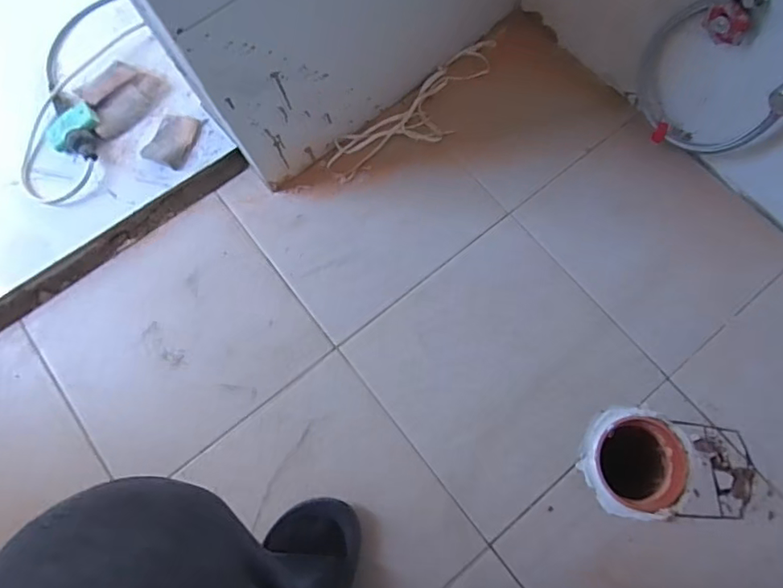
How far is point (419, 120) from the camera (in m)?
0.761
